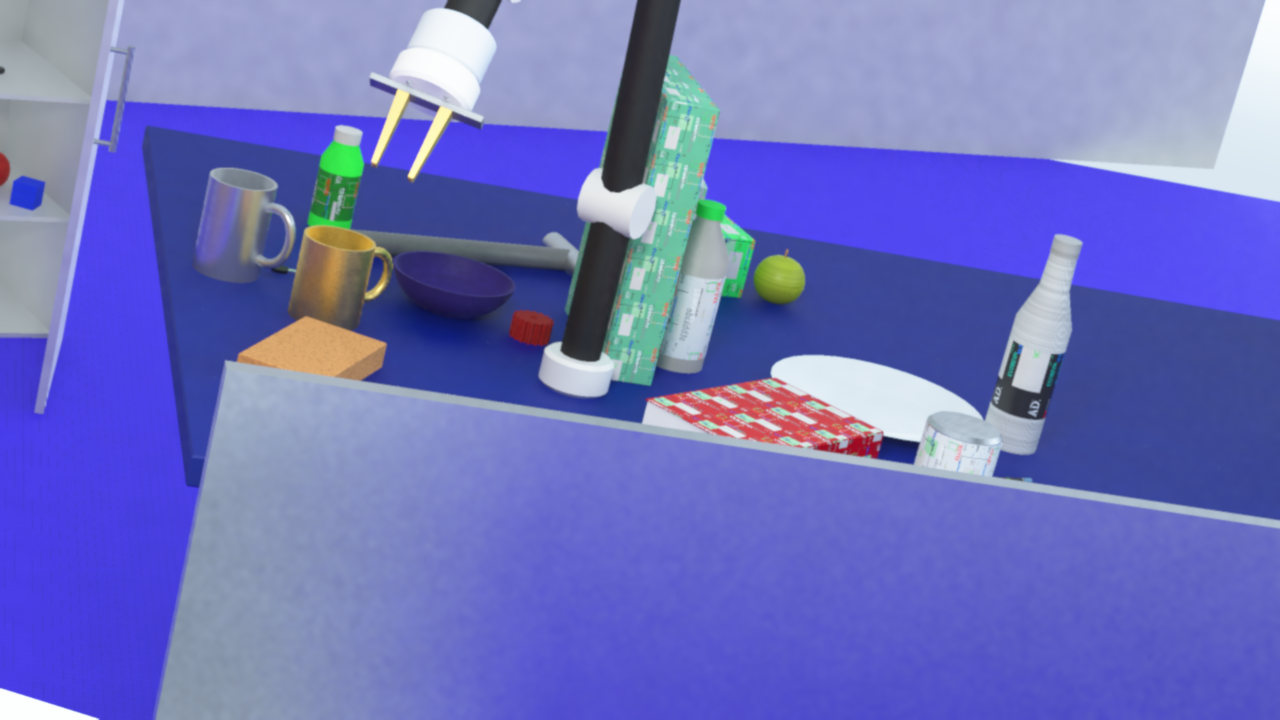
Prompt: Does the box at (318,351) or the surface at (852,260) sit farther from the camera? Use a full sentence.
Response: Between the box at (318,351) and the surface at (852,260), the object deeper in the scene is the surface at (852,260).

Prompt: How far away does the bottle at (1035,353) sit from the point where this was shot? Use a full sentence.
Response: The bottle at (1035,353) has a depth from the camera of 3.00 m.

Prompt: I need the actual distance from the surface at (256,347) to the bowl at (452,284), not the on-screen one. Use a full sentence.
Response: From the surface at (256,347) to the bowl at (452,284) it is 0.41 m.

